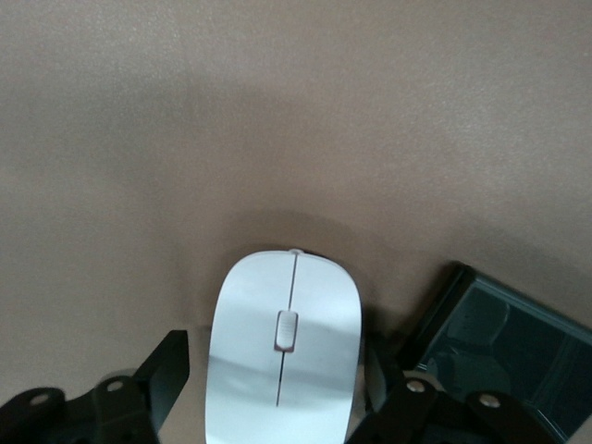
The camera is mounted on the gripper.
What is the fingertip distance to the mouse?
It measures 5 cm.
